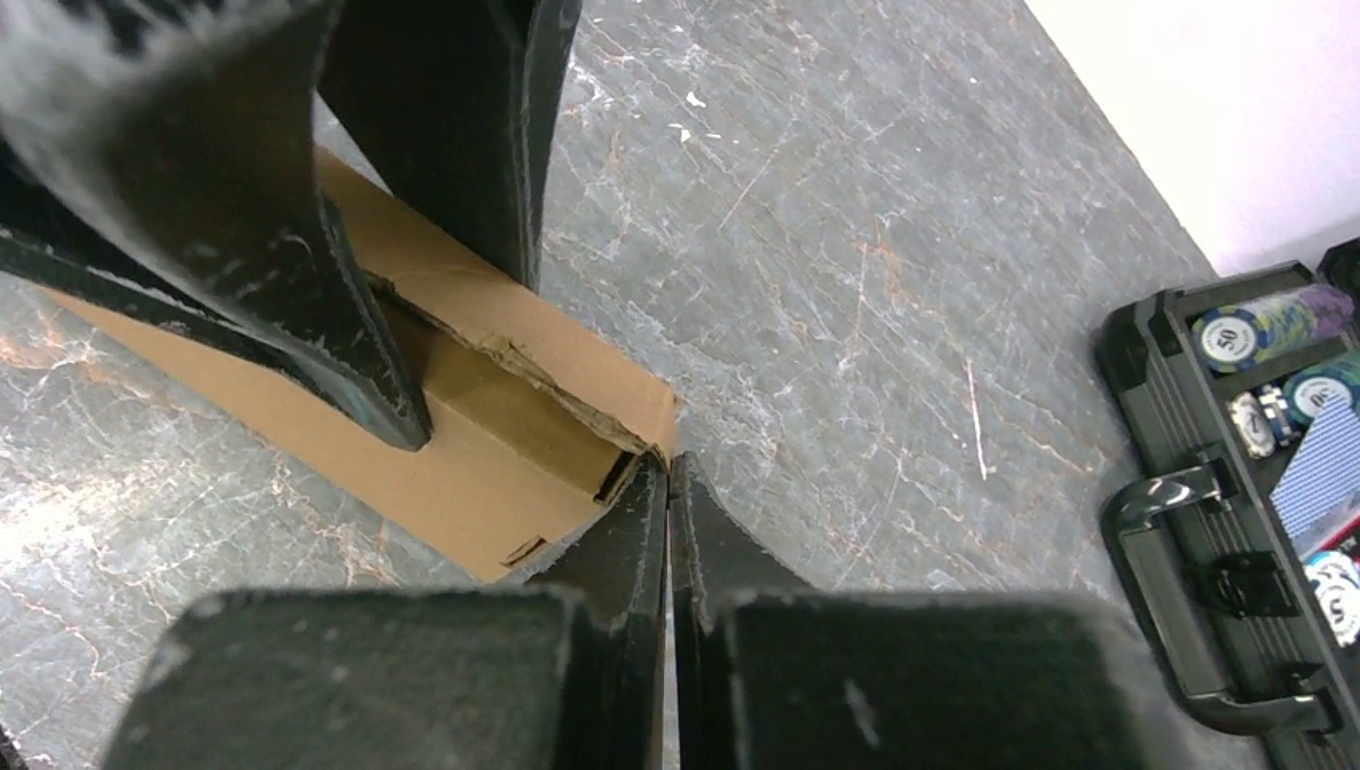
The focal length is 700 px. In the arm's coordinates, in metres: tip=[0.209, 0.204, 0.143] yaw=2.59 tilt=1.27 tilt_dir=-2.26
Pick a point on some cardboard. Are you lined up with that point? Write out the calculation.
Cardboard: pixel (550, 409)
Spot straight below the gripper: (532, 544)
Gap right in the picture ≈ -0.028 m (as if seen from straight overhead; perspective puts the point's pixel right of the landing spot)
Gap up in the picture ≈ 0.007 m
Picture right, in the arm's axes = (cos(yaw), sin(yaw)) = (cos(2.59), sin(2.59)) = (-0.852, 0.524)
Picture up, in the arm's axes = (-sin(yaw), cos(yaw)) = (-0.524, -0.852)
Move = gap right × picture right + gap up × picture up = -0.028 × (-0.852, 0.524) + 0.007 × (-0.524, -0.852) = (0.020, -0.021) m
Target = tip + move = (0.209, 0.204) + (0.020, -0.021) = (0.229, 0.183) m
Distance to move = √(0.020² + (-0.021)²) = 0.029 m
Lined up (within 0.02 m)? 0.029 ≥ 0.02, so no
